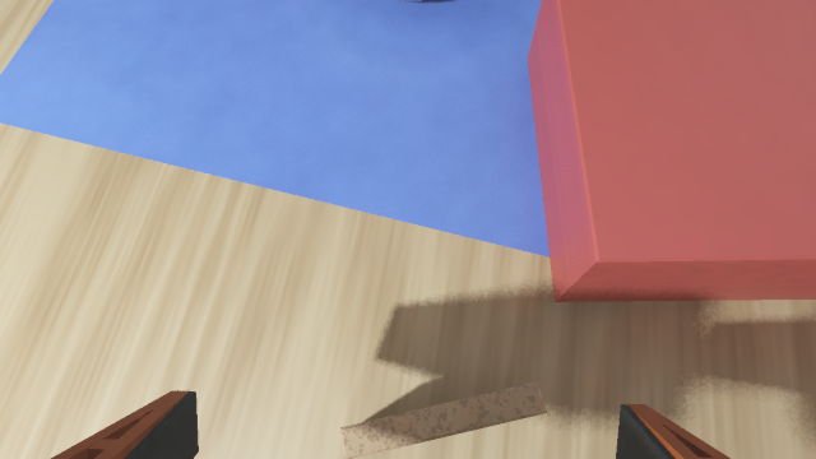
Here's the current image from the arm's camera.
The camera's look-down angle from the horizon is 68°.
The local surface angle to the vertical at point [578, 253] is 0°.
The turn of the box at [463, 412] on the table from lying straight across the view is 12°.
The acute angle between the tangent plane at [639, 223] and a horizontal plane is 0°.
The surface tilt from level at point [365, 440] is 0°.
